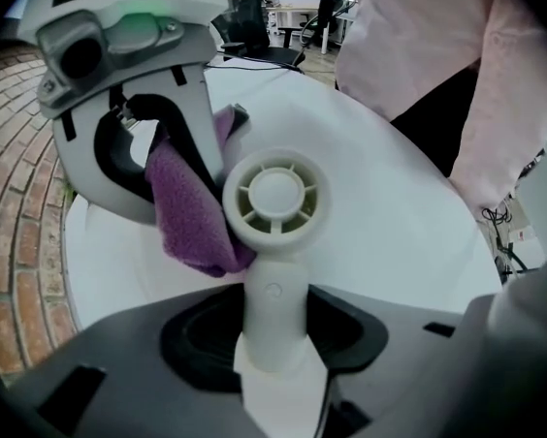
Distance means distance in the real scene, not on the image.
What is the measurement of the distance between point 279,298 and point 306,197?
6.8 cm

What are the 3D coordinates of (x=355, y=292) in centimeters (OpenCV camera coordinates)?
(6.9, 6.2, 10.6)

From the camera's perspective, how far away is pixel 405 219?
119 mm

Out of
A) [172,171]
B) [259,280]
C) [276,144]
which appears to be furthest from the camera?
[276,144]

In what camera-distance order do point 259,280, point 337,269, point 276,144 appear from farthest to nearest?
1. point 276,144
2. point 337,269
3. point 259,280

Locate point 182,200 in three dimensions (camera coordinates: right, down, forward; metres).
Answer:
(-0.046, -0.009, 0.066)

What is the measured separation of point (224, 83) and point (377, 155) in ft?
0.908

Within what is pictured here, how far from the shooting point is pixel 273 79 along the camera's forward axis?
194 mm

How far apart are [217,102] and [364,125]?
21.8cm

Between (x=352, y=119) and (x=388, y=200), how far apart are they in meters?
0.121

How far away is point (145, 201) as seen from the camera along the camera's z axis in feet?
0.222

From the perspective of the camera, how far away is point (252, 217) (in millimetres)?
95

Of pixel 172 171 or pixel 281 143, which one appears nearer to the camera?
pixel 172 171

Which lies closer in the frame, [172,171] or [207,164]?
[172,171]

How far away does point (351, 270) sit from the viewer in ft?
0.366

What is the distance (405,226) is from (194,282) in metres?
0.212

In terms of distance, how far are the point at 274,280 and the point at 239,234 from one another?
1.39 inches

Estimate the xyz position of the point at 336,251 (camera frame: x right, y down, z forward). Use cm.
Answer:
(5.3, 2.8, 11.7)

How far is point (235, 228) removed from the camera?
0.088 metres

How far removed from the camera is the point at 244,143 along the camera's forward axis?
6.06 inches

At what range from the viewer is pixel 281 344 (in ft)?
0.235

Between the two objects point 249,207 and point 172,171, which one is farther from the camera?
point 249,207

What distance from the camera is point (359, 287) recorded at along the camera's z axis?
4.21 inches
